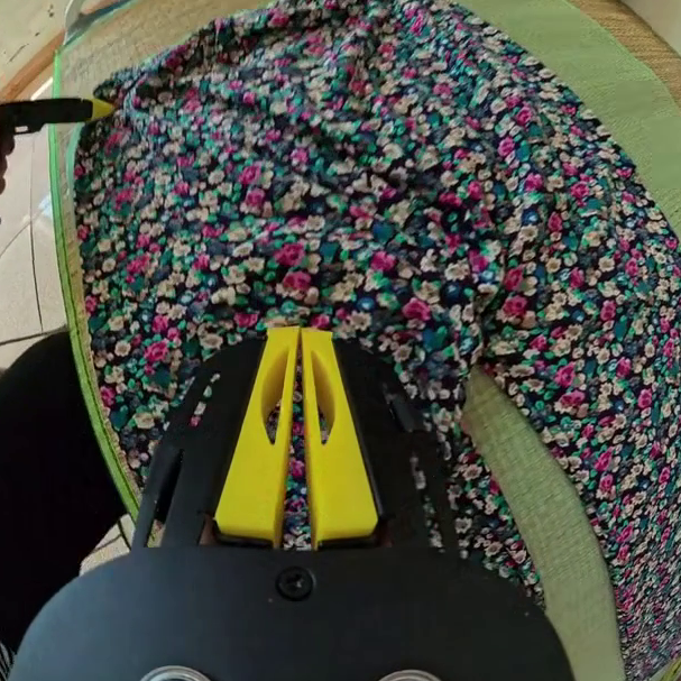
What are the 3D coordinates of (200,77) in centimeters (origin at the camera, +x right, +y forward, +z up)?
(-10.2, 18.3, 20.9)

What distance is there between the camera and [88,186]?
0.183m

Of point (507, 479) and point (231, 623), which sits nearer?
point (231, 623)

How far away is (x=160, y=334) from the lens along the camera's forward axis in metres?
0.162

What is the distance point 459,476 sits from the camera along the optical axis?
15.3 centimetres

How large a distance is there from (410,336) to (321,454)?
0.092 m

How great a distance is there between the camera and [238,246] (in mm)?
169

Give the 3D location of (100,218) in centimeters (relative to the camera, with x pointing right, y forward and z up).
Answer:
(-17.2, 17.9, 9.2)

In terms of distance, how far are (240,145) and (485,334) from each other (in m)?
0.187

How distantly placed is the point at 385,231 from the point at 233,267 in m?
0.083

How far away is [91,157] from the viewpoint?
18.6cm

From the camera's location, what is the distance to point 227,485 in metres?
0.063

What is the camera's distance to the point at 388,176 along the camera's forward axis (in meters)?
0.168

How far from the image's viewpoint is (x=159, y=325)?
163 mm

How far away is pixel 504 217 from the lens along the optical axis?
16.6cm

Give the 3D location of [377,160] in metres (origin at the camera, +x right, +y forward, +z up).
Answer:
(0.024, 0.169, 0.104)

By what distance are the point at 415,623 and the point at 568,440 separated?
0.533 ft

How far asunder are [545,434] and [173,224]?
255mm

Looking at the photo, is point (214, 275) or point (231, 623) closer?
point (231, 623)

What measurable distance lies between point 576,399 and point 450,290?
3.85 inches

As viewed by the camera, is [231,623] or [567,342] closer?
[231,623]
